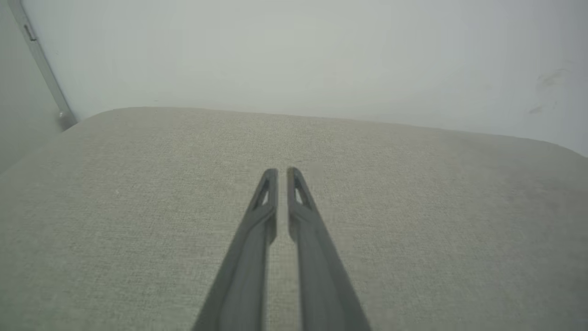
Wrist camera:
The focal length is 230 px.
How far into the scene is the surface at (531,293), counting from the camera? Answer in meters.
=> About 0.199 m
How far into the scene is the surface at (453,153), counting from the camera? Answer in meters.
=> About 0.380 m
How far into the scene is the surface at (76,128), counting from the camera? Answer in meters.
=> About 0.376 m
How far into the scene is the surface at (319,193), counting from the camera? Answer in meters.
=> About 0.272 m
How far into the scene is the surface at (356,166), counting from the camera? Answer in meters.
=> About 0.321 m
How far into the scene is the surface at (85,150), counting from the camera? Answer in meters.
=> About 0.313 m
